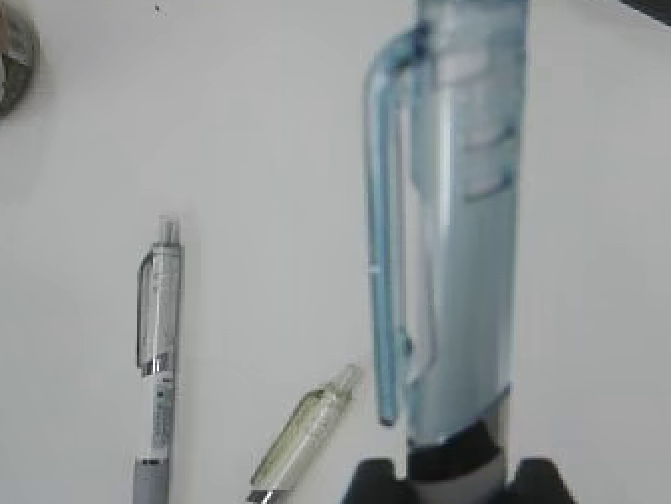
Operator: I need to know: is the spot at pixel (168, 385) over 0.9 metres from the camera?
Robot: No
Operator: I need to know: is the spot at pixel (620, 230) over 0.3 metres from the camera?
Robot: Yes
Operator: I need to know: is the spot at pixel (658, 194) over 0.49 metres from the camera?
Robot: No
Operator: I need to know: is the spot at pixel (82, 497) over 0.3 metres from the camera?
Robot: Yes
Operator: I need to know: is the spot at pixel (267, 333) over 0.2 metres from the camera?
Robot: Yes
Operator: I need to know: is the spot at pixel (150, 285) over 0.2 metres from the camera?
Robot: Yes
